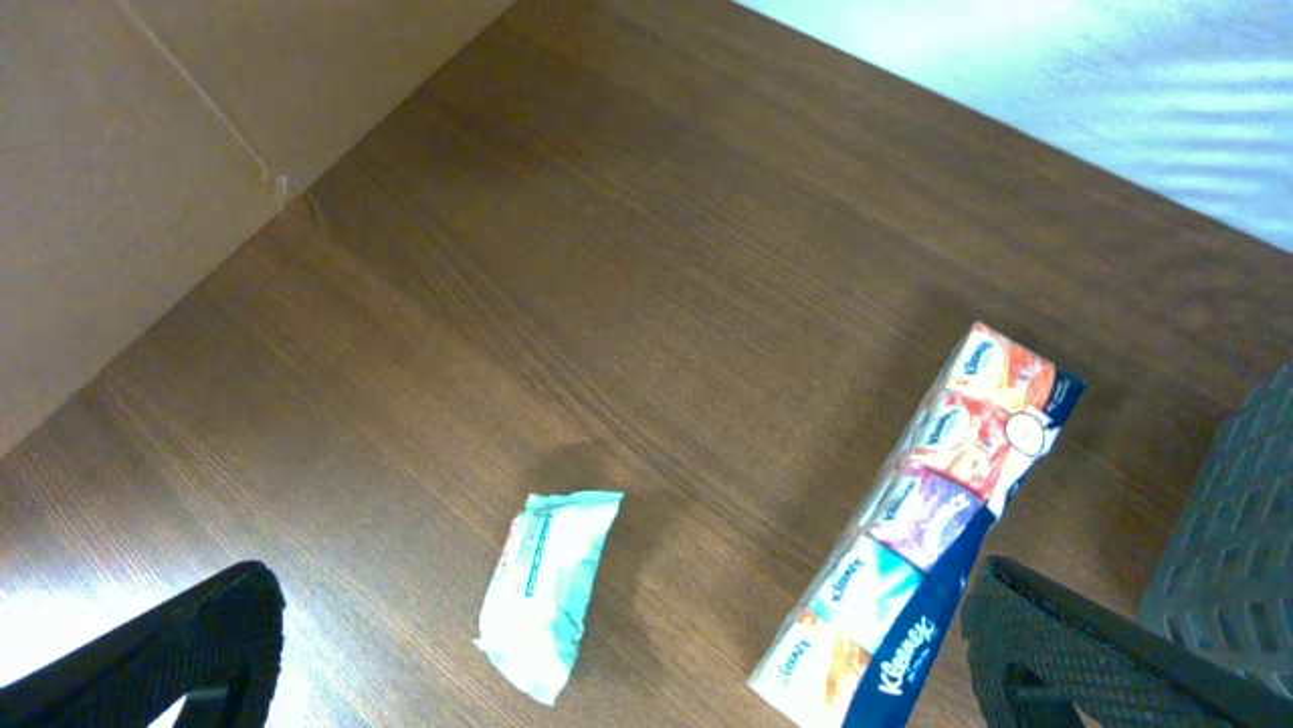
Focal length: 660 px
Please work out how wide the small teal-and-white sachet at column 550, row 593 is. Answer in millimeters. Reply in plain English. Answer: A grasp on the small teal-and-white sachet at column 550, row 593 requires a jaw opening of about 61 millimeters.
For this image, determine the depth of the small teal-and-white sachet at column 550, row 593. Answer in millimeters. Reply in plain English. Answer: From the lens, the small teal-and-white sachet at column 550, row 593 is about 387 millimeters away.
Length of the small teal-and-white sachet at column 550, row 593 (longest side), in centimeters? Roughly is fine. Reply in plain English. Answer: From one end to the other, the small teal-and-white sachet at column 550, row 593 is roughly 11 centimeters.
